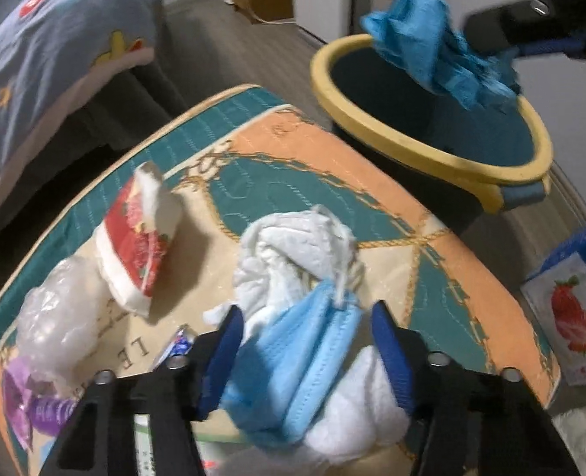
1. So how far away from us is the patterned mat at <452, 255> in this picture? Tell me briefly.
Maybe 14.8 centimeters.
2. Estimate how far from the lens the pale-blue face mask at <291, 372> is. Answer in a sentence.
I'd estimate 10.3 centimeters.
3. Can you tell me which is farther away, the spot at pixel <164, 147> or the spot at pixel <289, 14>? Tell me briefly.
Looks like the spot at pixel <289, 14>.
4. Between the spot at pixel <237, 425> and the spot at pixel <165, 281>, which is further from where the shot was taken? Answer in a sentence.
The spot at pixel <165, 281> is the farther one.
5. What's the range from the camera to the spot at pixel <201, 246>? Answer in a sentence.
I'd say 16.9 centimeters.
